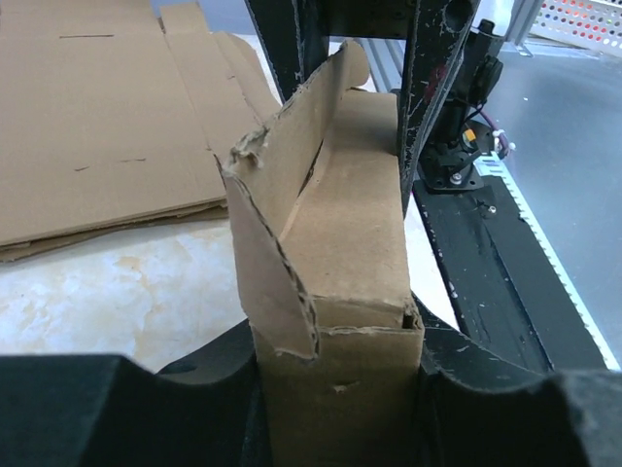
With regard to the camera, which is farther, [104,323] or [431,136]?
[431,136]

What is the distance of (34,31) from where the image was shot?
533 millimetres

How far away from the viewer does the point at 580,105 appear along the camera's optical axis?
626 mm

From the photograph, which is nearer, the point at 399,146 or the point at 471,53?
the point at 399,146

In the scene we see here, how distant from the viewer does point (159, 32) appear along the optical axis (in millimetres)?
569

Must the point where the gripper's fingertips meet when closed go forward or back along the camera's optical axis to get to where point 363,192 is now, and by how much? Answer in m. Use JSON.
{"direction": "back", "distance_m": 0.031}

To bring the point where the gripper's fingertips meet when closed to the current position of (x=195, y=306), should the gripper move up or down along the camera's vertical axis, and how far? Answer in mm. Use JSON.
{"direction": "down", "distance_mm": 40}

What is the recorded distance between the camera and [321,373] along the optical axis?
78 millimetres

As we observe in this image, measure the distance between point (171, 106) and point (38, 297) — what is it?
0.24m

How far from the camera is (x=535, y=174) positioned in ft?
1.64

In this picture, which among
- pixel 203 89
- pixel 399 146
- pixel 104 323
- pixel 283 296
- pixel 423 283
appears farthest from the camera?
pixel 203 89

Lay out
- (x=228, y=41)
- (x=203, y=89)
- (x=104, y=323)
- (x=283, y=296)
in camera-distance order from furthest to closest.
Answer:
(x=228, y=41), (x=203, y=89), (x=104, y=323), (x=283, y=296)

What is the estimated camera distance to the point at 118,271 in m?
0.36

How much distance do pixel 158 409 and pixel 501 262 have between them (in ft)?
1.37

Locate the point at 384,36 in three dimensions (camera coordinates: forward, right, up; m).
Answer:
(0.178, 0.032, 0.085)

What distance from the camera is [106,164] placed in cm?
39.1

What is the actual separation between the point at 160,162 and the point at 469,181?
32.8 cm

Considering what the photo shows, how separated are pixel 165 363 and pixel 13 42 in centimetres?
44.4

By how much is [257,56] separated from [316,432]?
0.58 metres

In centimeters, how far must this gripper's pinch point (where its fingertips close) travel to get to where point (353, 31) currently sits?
10.9

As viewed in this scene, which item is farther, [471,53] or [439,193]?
[439,193]

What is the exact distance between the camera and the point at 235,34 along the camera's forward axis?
66.8cm

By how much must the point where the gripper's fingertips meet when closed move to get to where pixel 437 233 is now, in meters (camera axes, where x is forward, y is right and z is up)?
(0.273, 0.119, 0.019)

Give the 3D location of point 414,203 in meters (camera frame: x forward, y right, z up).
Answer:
(0.449, 0.113, 0.032)

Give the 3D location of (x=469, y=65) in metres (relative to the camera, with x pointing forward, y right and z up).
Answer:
(0.401, 0.157, 0.165)

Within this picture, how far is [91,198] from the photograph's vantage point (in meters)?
0.37

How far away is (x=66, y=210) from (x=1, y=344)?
0.11 m
